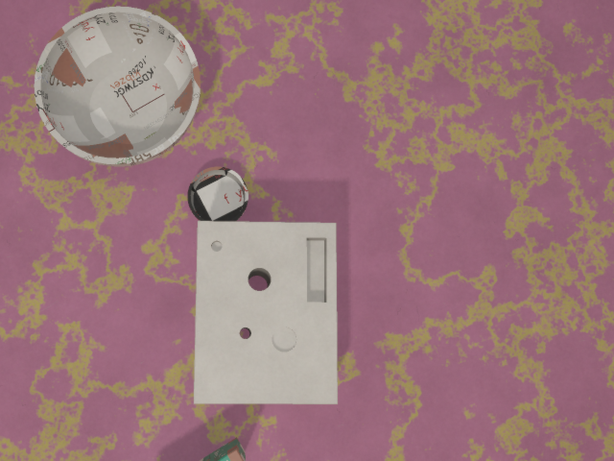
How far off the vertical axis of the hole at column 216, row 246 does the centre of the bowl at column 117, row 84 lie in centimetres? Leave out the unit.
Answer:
15.4
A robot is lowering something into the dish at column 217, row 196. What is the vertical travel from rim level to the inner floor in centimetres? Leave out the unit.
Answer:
1.3
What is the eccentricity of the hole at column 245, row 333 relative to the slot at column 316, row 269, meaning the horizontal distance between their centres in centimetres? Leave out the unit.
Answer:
7.3
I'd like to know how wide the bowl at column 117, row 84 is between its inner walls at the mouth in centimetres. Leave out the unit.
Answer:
12.2
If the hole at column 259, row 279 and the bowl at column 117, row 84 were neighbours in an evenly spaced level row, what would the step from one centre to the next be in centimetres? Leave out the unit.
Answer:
19.3
